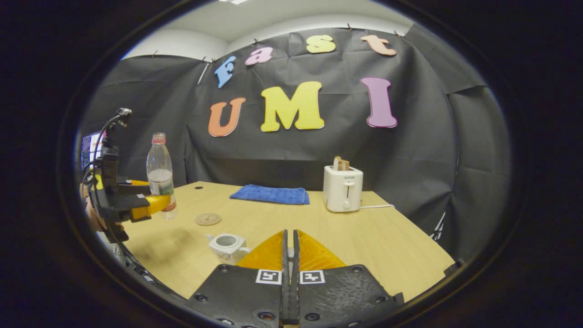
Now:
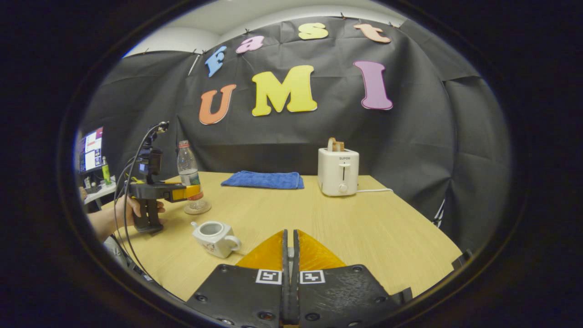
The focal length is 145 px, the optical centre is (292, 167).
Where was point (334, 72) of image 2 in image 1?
[342, 89]
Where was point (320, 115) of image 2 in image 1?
[327, 133]
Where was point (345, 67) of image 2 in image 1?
[352, 83]
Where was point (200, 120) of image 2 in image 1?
[209, 132]
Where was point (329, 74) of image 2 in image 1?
[336, 91]
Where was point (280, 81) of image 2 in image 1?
[289, 97]
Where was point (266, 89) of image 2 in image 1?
[275, 104]
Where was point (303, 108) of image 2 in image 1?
[310, 125]
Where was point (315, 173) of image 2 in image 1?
[320, 189]
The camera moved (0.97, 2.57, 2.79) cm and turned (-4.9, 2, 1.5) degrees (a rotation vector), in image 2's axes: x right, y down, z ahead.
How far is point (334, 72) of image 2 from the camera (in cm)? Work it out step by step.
Same point in image 1: (342, 89)
Lens distortion: too large to triangulate
Estimated depth ≈ 54.3 cm
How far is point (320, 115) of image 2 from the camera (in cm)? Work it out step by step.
Same point in image 1: (327, 133)
Lens distortion: too large to triangulate
Estimated depth ≈ 62.7 cm
